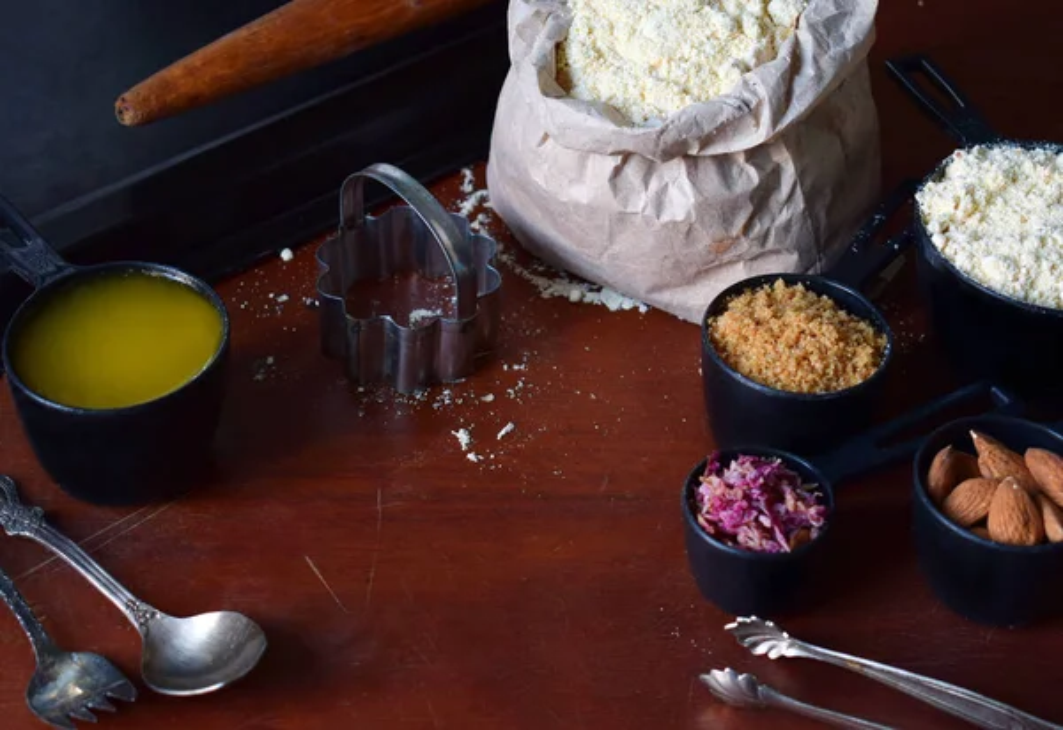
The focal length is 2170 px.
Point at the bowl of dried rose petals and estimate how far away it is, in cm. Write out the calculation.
Location: (757, 528)
Endpoints: (752, 449), (762, 615)
Apparent span = √((762 - 752)² + (615 - 449)²) = 166 px
Physical span ≈ 5.3 cm
Depth = focal length · physical span / apparent span = 2170 · 5.3 / 166 = 69.3 cm
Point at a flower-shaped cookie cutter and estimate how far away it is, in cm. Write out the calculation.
Location: (397, 257)
Endpoints: (374, 165), (429, 385)
Apparent span = √((429 - 374)² + (385 - 165)²) = 227 px
Physical span ≈ 8.1 cm
Depth = focal length · physical span / apparent span = 2170 · 8.1 / 227 = 77.4 cm
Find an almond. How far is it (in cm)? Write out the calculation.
Location: (1016, 516)
Endpoints: (1001, 482), (1026, 544)
Apparent span = √((1026 - 1001)² + (544 - 482)²) = 67 px
Physical span ≈ 2.1 cm
Depth = focal length · physical span / apparent span = 2170 · 2.1 / 67 = 68.0 cm
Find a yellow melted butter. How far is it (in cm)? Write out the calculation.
Location: (116, 341)
Endpoints: (11, 360), (220, 321)
Apparent span = √((220 - 11)² + (360 - 321)²) = 213 px
Physical span ≈ 7.2 cm
Depth = focal length · physical span / apparent span = 2170 · 7.2 / 213 = 73.4 cm
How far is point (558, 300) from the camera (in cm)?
82.1
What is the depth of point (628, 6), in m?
0.786
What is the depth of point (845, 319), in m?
0.749
